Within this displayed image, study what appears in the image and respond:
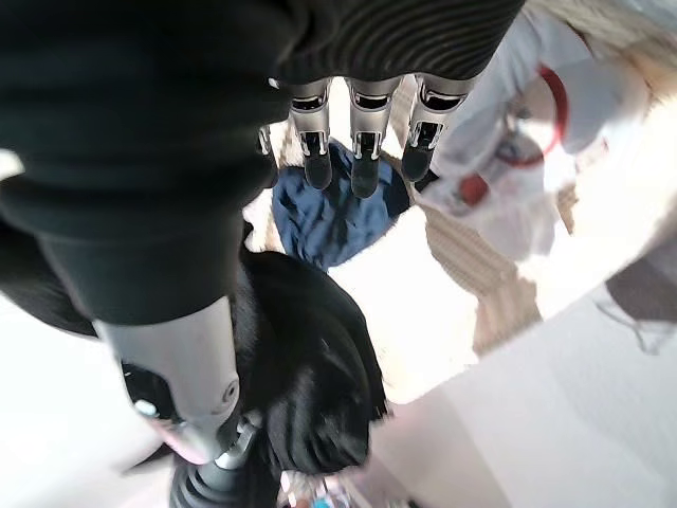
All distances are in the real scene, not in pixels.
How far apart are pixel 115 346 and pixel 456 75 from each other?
0.364ft

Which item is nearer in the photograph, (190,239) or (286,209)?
(190,239)

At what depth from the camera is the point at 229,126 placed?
0.055 meters

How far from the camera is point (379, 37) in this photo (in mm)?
70

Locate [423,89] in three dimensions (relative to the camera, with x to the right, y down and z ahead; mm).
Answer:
(33, -60, 111)

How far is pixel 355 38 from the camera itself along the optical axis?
0.225 feet

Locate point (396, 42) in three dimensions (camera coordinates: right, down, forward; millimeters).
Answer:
(16, -49, 73)

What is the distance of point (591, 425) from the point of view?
70.2 cm

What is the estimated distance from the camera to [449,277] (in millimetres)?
414

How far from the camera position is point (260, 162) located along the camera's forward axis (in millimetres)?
66

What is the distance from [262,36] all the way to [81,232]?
0.043m

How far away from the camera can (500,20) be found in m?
0.071

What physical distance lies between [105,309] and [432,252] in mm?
397

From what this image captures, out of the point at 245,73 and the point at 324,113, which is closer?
the point at 245,73

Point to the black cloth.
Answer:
(308, 370)

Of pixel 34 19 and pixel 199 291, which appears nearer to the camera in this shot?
pixel 34 19

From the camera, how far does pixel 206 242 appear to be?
6.6 cm

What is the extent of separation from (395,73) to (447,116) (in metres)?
0.050
